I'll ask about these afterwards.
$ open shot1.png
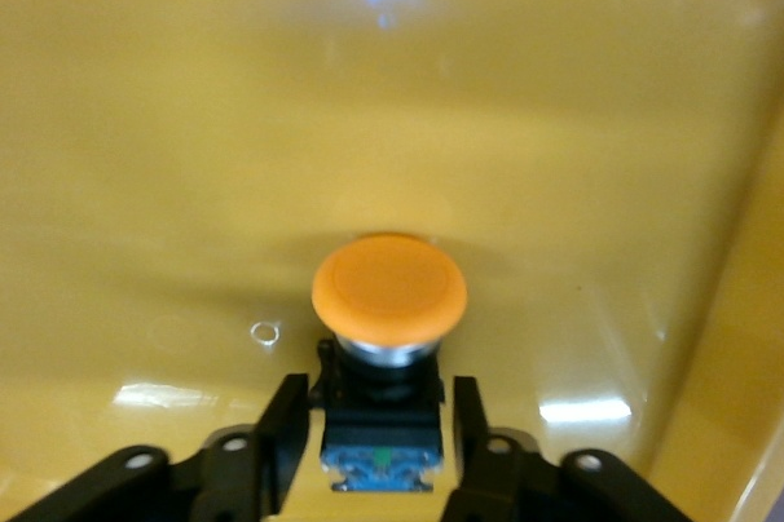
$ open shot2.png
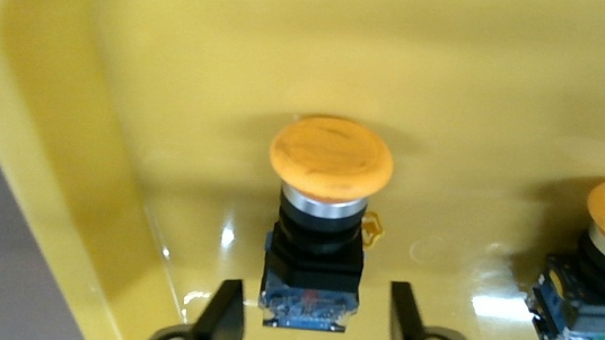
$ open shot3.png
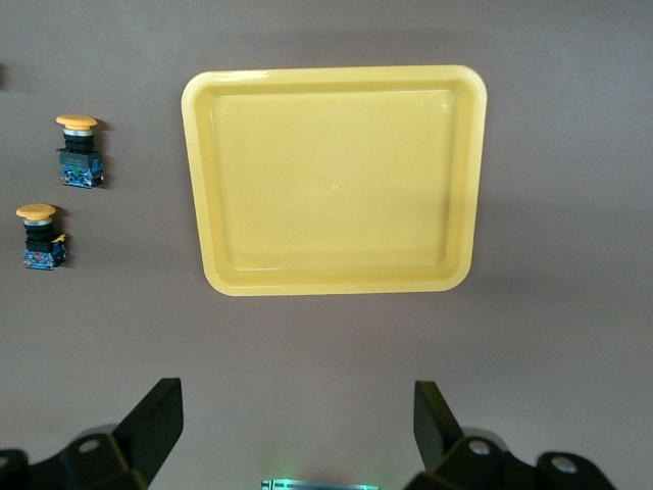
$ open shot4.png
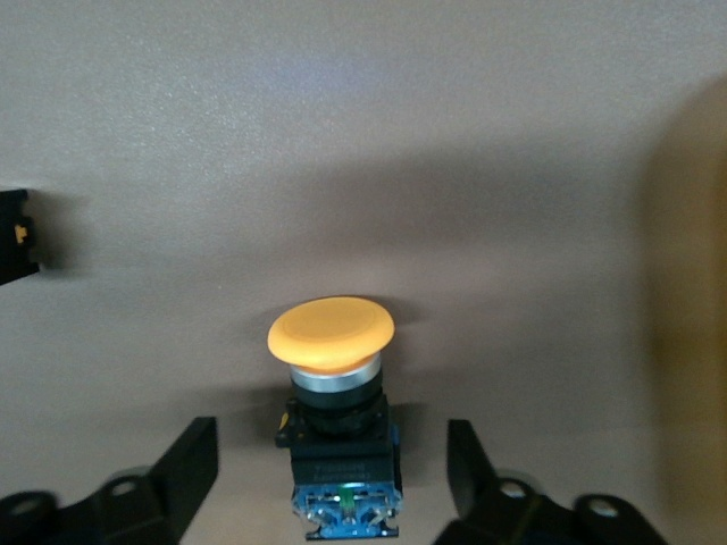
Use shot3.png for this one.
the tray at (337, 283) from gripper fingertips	13.5 in
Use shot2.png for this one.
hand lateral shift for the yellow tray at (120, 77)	Left 2.6 in
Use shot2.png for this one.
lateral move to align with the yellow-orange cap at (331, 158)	Right 0.2 in
